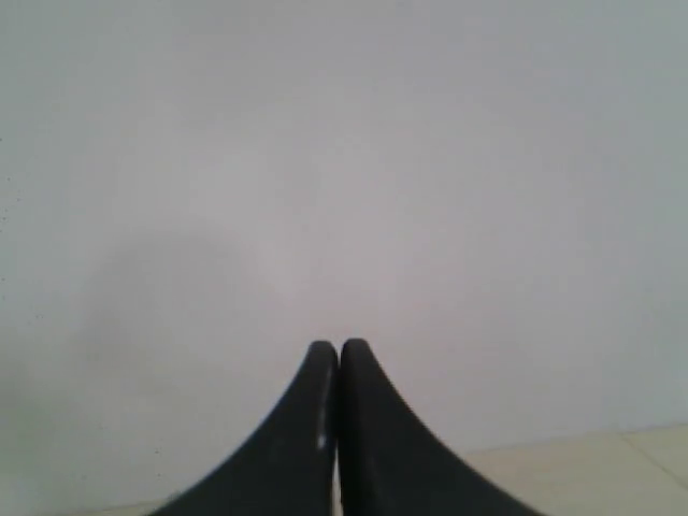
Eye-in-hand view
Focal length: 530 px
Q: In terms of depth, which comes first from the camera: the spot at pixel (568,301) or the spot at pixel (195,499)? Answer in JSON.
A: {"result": "spot at pixel (195,499)"}
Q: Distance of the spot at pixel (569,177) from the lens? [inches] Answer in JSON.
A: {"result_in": 25.2}
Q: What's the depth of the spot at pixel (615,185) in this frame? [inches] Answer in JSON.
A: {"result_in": 25.3}
